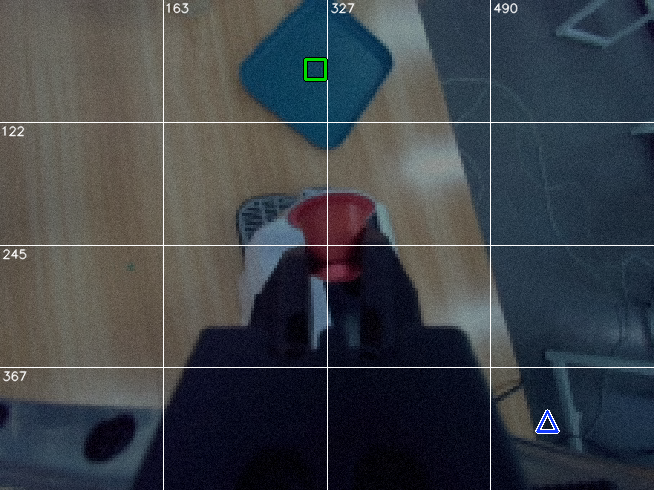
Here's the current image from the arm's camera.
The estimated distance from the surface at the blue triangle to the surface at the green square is 193 cm.
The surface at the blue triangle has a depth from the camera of 154 cm.
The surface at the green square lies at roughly 46 cm from the camera.
